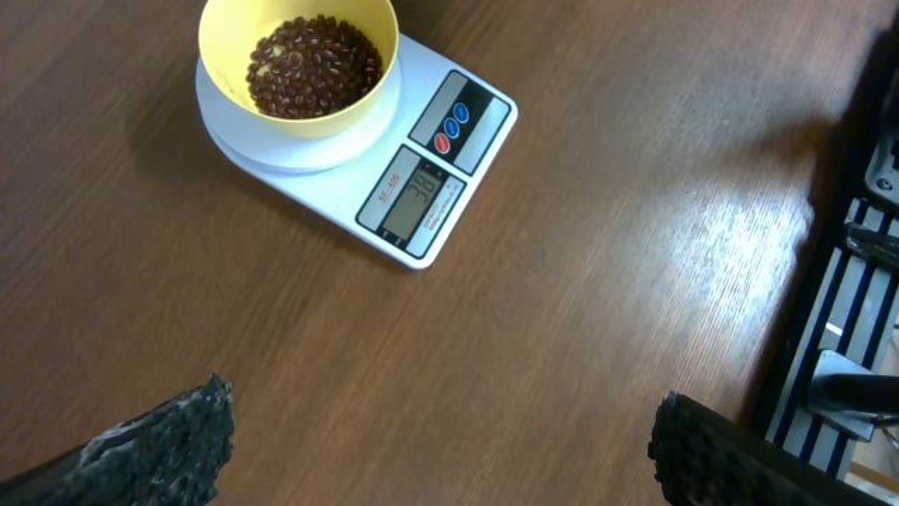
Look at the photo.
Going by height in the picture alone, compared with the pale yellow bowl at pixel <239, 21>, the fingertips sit lower.
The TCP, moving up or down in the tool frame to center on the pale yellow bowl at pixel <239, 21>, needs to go 8 cm up.
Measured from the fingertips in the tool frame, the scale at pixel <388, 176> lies 4 cm left, 2 cm down and 25 cm forward.
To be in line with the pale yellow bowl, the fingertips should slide 14 cm left.
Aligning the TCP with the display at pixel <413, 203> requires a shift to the left.
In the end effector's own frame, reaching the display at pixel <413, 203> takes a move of 3 cm left, 4 cm down and 24 cm forward.
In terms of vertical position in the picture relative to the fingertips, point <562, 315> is further up.
